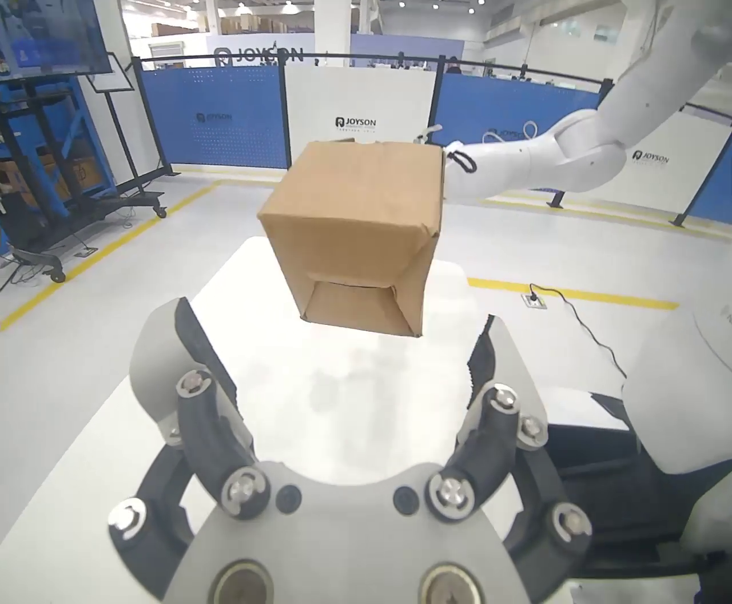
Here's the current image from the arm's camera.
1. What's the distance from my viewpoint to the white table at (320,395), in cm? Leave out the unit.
40.8
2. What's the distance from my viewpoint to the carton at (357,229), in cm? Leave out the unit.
12.1
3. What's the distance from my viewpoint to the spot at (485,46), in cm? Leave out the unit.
330.6
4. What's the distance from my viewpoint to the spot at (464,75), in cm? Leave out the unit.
229.6
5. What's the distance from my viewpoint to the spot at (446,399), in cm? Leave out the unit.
41.9
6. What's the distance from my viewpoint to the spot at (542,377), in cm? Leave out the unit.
120.4
